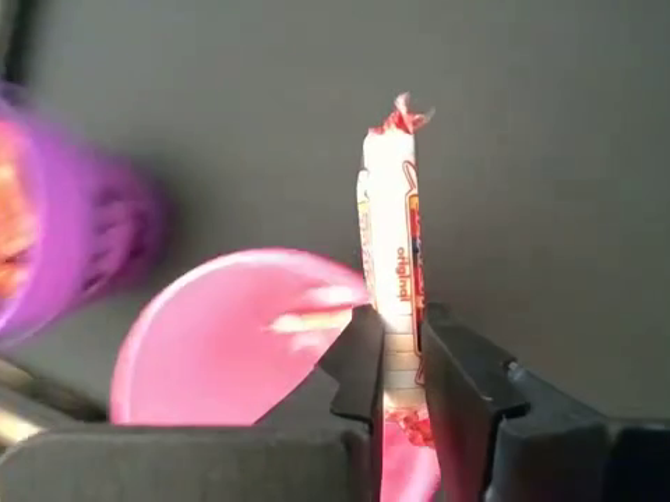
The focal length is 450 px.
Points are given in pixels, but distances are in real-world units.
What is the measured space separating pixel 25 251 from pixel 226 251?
122mm

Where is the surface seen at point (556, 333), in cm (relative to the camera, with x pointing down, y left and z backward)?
(5.1, -13.5, -26.8)

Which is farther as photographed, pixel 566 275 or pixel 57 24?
pixel 57 24

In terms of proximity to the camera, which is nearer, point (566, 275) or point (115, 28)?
point (566, 275)

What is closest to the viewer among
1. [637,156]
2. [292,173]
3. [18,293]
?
[18,293]

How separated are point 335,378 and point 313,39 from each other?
0.28 m

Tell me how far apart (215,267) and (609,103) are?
239mm

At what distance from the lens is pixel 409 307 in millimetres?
97

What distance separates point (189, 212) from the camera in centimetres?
33.3

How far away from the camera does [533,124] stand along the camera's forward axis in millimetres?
269

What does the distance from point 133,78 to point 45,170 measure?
0.14 meters

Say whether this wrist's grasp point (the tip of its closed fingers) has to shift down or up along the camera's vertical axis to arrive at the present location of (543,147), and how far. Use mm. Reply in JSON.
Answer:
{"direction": "up", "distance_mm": 83}

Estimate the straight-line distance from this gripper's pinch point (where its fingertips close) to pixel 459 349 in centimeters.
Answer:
3.1

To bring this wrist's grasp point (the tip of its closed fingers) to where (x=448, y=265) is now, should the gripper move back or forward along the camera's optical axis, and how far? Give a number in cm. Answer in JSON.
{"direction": "forward", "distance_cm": 17.6}

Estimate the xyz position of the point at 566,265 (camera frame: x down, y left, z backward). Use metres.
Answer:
(0.009, -0.139, -0.266)

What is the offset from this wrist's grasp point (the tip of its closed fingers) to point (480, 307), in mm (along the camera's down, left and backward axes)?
(15, -77, -171)

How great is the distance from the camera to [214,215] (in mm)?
327

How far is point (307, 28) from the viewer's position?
305 mm

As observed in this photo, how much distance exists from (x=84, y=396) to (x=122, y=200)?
0.563 feet

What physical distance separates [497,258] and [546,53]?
12.7 cm

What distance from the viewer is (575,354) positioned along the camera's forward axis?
10.44 inches

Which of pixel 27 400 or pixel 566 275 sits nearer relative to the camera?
pixel 566 275

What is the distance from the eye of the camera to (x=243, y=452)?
1.36 inches

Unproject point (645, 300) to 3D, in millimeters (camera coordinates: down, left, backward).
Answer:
(29, -182, -254)

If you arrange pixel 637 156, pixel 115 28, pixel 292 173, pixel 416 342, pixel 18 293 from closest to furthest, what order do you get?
pixel 416 342 < pixel 18 293 < pixel 637 156 < pixel 292 173 < pixel 115 28

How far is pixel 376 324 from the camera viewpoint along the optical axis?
3.64 inches

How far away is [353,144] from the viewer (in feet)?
0.98
